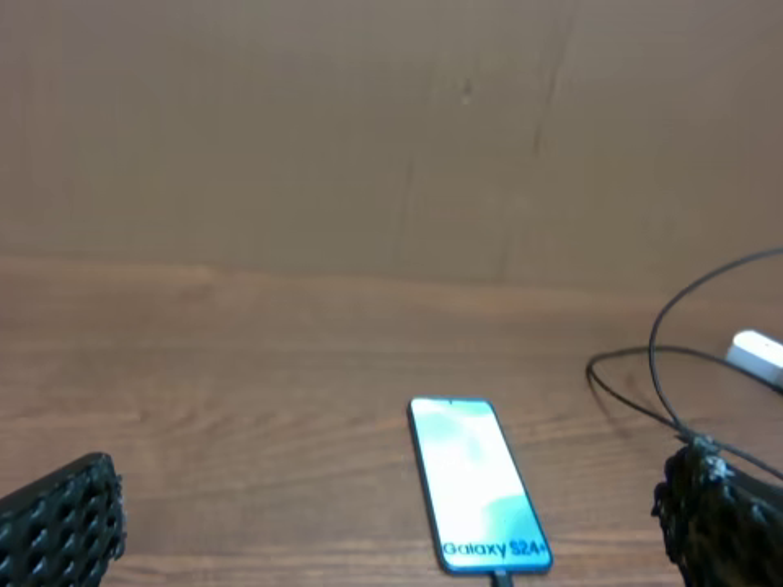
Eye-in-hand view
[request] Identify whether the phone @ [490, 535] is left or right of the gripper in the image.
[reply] right
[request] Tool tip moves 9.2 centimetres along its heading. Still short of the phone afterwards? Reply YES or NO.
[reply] YES
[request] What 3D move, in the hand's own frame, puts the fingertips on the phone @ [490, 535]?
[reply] 7.6 centimetres to the right, 22.6 centimetres down, 17.4 centimetres forward
